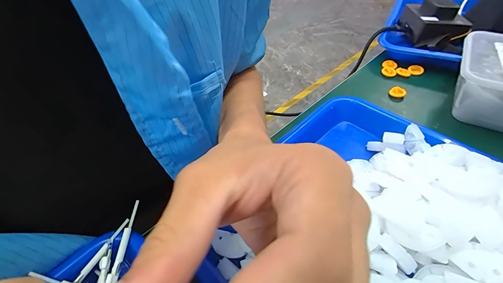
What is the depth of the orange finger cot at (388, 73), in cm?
38.8
